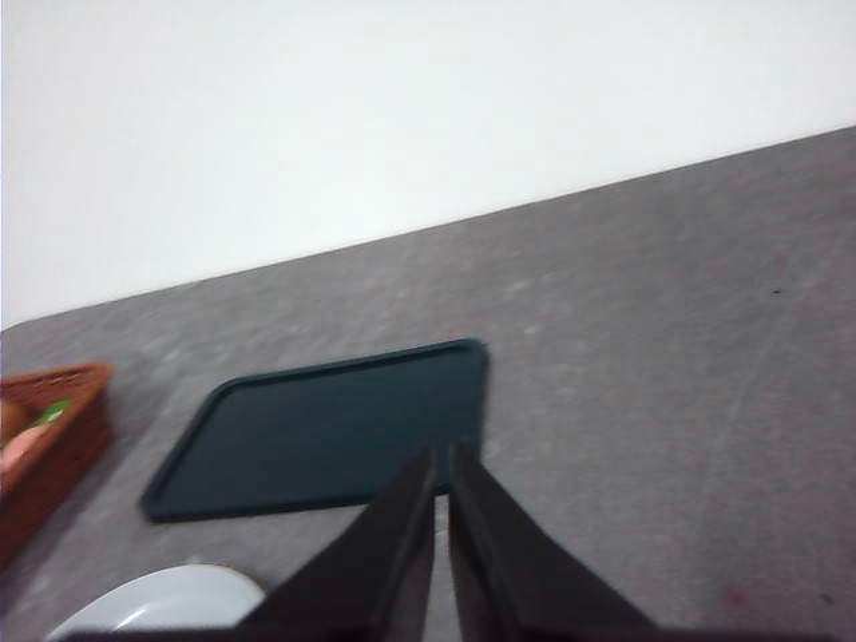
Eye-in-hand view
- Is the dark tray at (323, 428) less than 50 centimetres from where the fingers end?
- Yes.
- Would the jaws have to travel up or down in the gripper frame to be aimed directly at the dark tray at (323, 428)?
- Down.
